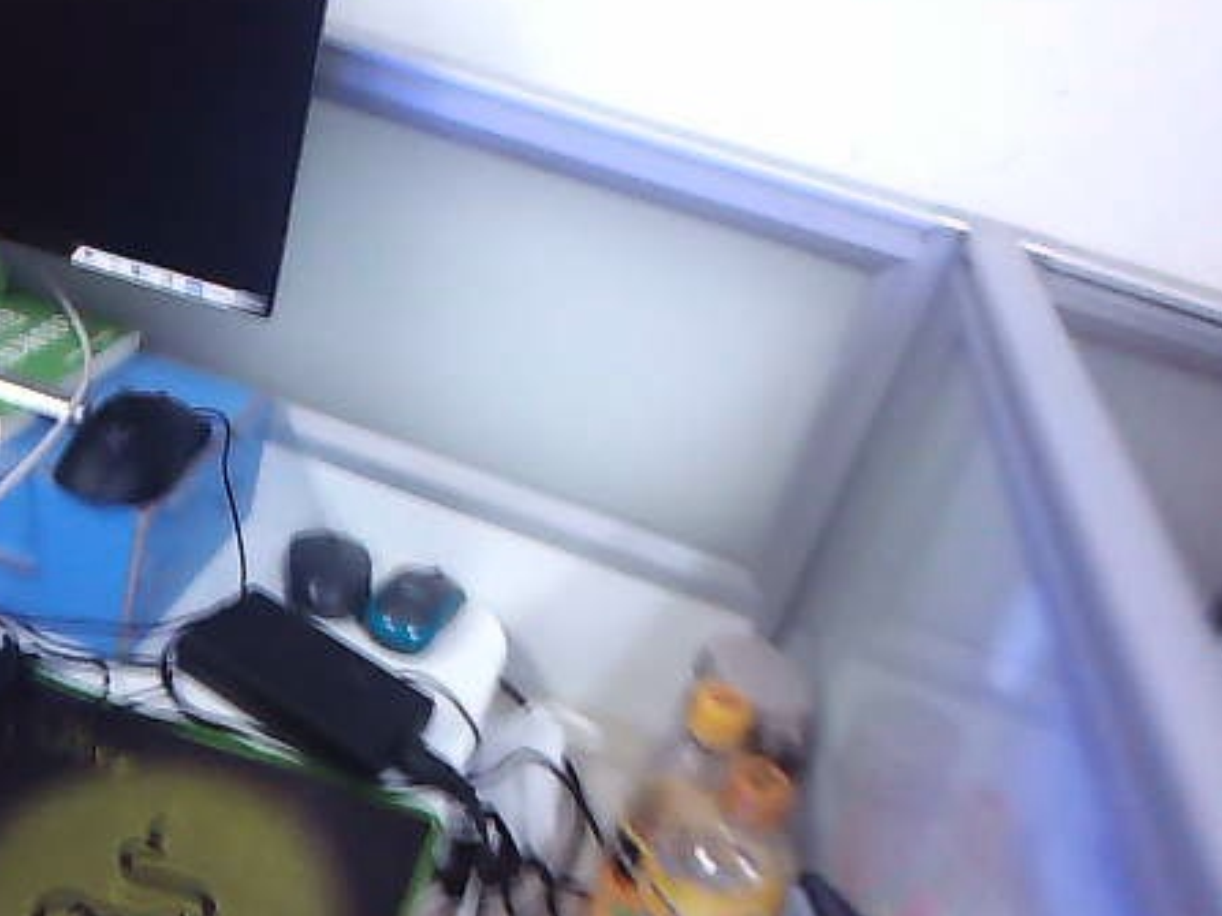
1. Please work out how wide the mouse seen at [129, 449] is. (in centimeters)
6.9 cm
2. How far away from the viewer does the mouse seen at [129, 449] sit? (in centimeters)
76.8 cm
